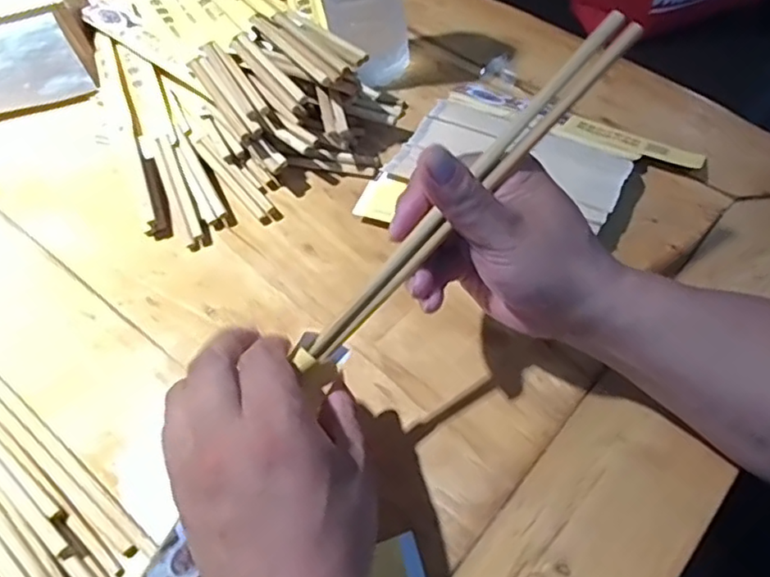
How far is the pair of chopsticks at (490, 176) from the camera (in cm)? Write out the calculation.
Opposite edges: (630, 21), (313, 358)
True span ≈ 22.5 cm
Span in pixels = √((630 - 313)² + (358 - 21)²) = 463 px
Focal length ≈ 630 px
Depth = focal length × true span / span in pixels = 630 × 22.5 / 463 = 30.6 cm
